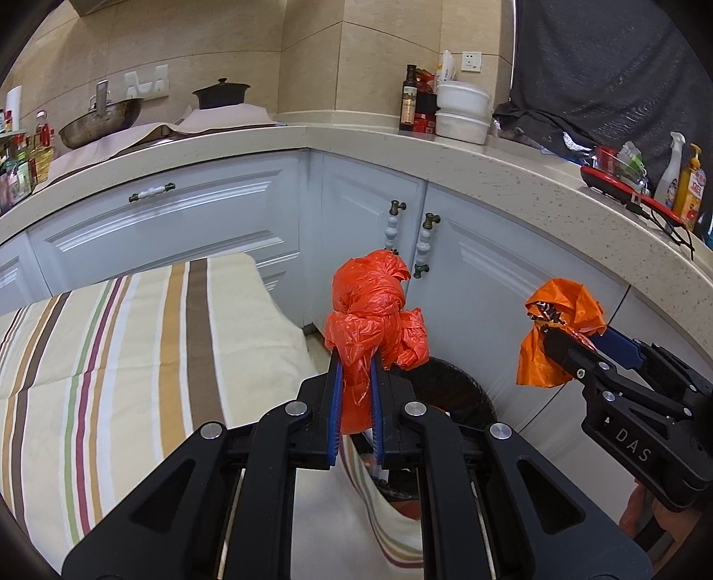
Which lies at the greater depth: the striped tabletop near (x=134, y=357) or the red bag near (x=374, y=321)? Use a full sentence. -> Measured from the camera, the farther of the striped tabletop near (x=134, y=357) and the red bag near (x=374, y=321) is the striped tabletop.
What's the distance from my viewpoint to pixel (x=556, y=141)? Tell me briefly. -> From the lens, pixel (x=556, y=141) is about 56.8 cm away.
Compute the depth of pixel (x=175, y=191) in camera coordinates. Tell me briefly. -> The camera depth at pixel (x=175, y=191) is 50.9 cm.
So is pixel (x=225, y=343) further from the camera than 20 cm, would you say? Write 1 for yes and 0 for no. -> 1
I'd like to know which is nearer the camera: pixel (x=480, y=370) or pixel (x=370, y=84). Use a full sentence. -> Of pixel (x=370, y=84) and pixel (x=480, y=370), the one nearer the lens is pixel (x=480, y=370).
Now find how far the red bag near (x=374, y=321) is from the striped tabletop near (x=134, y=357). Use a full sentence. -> The distance from the striped tabletop near (x=134, y=357) to the red bag near (x=374, y=321) is 26.6 cm.
